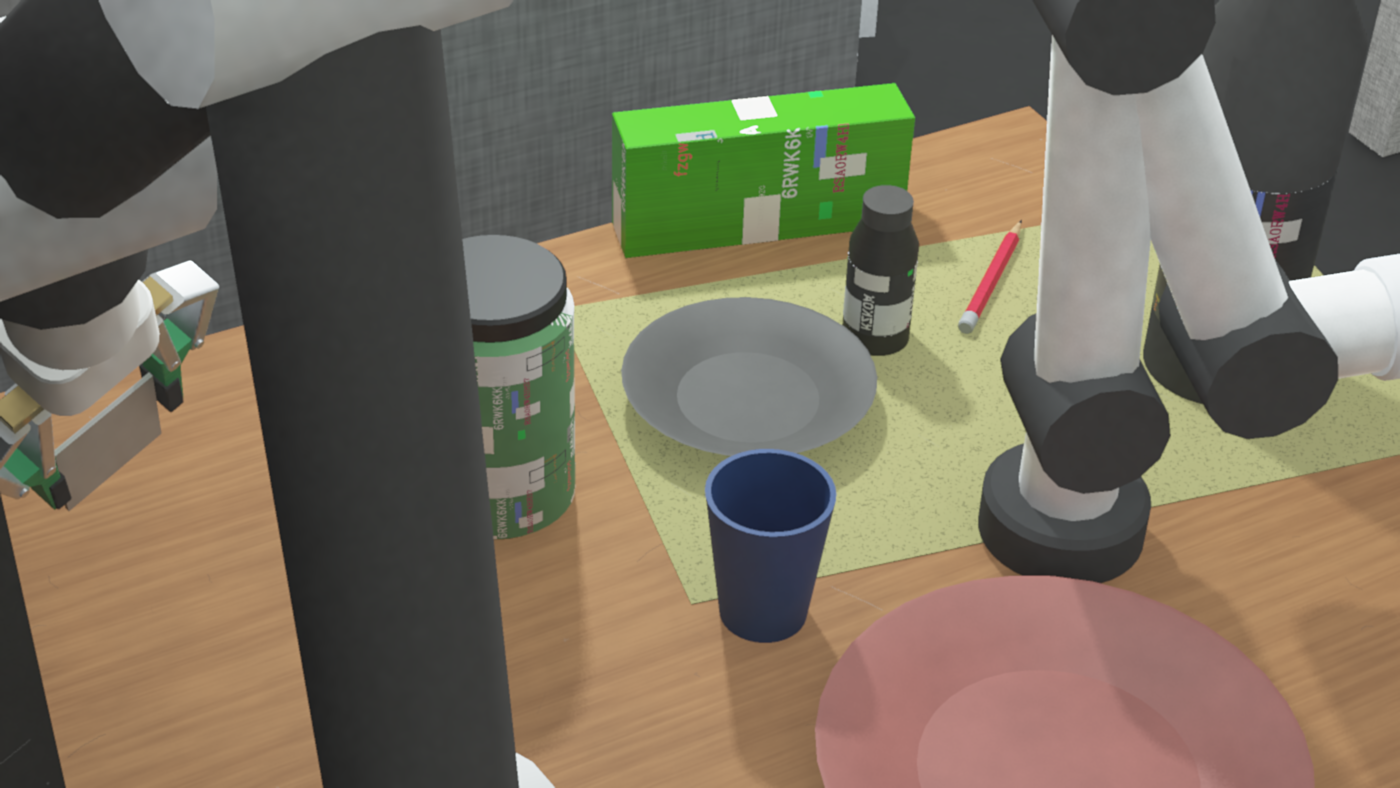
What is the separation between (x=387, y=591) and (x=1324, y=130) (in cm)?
69.2

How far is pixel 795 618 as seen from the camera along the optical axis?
47.14 inches

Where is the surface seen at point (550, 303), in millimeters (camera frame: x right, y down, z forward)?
(-77, -47, 1177)

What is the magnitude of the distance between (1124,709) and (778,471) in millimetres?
216

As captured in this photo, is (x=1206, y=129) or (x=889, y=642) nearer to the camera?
(x=1206, y=129)

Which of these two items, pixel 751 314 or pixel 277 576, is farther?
pixel 751 314

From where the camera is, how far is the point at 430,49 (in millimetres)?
681

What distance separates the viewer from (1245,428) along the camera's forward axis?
1.180 metres

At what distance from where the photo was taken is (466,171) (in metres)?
1.731

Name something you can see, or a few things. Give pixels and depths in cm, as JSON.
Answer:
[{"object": "bottle", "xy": [882, 271], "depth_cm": 135.6}, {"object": "pencil", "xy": [989, 280], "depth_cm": 144.5}]

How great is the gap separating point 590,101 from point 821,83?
21.2 centimetres

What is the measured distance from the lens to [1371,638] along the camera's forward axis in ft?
4.002

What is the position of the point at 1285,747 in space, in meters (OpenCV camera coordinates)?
(0.291, 0.176, 1.131)

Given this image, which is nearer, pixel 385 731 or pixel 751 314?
pixel 385 731

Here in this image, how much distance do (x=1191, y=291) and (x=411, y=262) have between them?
1.821ft

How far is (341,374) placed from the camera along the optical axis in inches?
28.19

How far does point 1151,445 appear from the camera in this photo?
1191mm

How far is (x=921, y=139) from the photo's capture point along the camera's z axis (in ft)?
5.215
